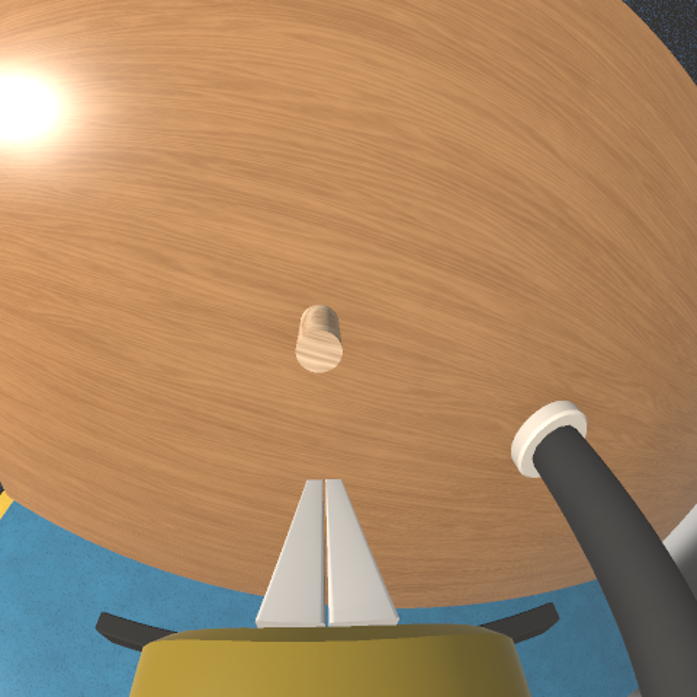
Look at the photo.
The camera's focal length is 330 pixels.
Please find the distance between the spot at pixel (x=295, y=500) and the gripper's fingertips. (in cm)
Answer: 24.5 centimeters.
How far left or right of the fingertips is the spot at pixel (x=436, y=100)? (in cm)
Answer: 7.6 centimeters right.
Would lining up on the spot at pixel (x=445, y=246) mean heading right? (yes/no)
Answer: Yes.
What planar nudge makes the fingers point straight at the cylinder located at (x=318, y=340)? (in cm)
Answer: 0.2 centimeters left and 1.2 centimeters up.
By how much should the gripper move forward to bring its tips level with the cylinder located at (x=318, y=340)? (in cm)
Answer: 10.1 centimeters.
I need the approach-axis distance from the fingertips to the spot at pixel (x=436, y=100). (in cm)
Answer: 14.2 centimeters.
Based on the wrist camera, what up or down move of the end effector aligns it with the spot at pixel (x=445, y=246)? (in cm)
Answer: 6.5 centimeters up.
